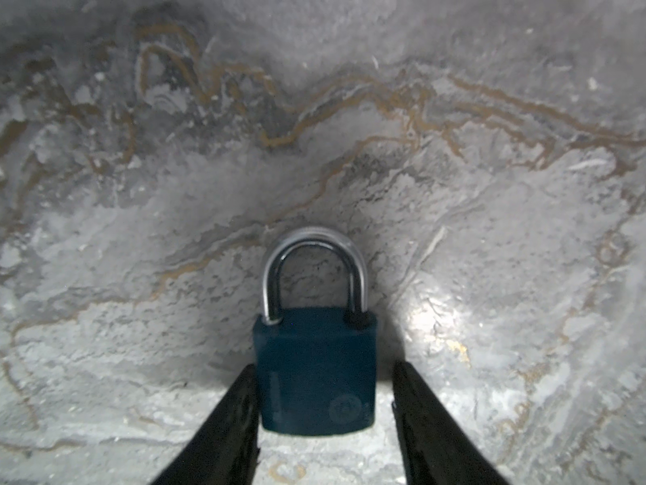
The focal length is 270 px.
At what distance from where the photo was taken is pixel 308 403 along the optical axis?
87mm

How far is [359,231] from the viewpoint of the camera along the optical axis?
3.27 inches

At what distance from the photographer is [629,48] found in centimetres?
6.6

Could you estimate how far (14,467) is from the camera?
0.117 m

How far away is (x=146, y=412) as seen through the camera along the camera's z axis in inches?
4.20

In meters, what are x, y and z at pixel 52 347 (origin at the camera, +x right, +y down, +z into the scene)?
(-0.095, 0.034, 0.100)

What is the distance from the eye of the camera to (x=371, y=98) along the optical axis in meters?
0.072

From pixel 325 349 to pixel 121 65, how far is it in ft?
0.306

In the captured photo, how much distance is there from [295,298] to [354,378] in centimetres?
2.9

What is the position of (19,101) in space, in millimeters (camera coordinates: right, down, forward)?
(-85, -37, 76)

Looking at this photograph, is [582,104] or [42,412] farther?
[42,412]

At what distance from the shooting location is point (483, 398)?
0.327ft

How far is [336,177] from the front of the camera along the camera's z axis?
78 mm

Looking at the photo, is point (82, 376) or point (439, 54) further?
point (82, 376)

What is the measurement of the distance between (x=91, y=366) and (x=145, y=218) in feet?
0.191

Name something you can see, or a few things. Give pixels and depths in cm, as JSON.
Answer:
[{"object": "marble table", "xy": [493, 167], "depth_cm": 7.6}, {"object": "blue padlock", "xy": [316, 370], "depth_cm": 8.5}]

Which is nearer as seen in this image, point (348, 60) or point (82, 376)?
point (348, 60)
